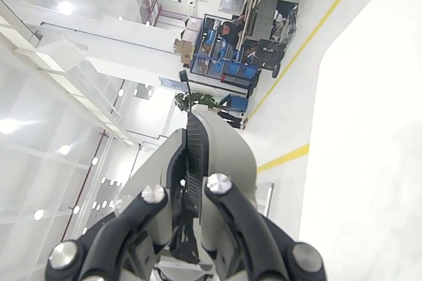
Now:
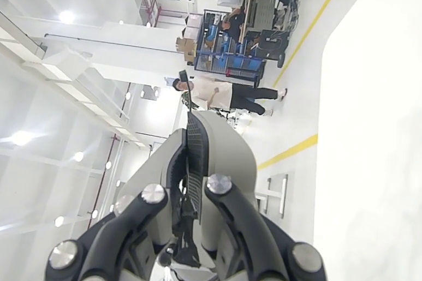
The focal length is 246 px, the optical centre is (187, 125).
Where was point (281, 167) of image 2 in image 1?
[268, 176]
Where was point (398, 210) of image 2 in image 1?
[386, 223]
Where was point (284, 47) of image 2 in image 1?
[280, 58]
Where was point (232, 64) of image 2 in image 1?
[227, 70]
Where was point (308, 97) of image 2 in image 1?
[300, 109]
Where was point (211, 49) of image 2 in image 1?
[208, 53]
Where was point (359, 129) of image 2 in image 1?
[351, 141]
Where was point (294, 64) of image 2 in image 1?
[289, 75]
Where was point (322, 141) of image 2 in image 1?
[314, 151]
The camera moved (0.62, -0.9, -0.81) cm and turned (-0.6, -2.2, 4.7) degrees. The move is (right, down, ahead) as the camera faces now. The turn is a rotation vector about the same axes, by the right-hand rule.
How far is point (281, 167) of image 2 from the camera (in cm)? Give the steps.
In image 1: (268, 176)
Lens distortion: small
Without the rotation = (268, 176) rotated by (0.6, 2.2, -4.7) degrees = (282, 167)
Shift in x = 282 - 281 = 1 px, too small to triangulate
Estimated depth: about 295.6 cm
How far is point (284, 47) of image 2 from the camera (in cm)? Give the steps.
In image 1: (280, 58)
Lens distortion: small
Without the rotation = (280, 58) rotated by (0.6, 2.2, -4.7) degrees = (285, 46)
Shift in x = 285 - 284 = 1 px, too small to triangulate
Estimated depth: about 369.5 cm
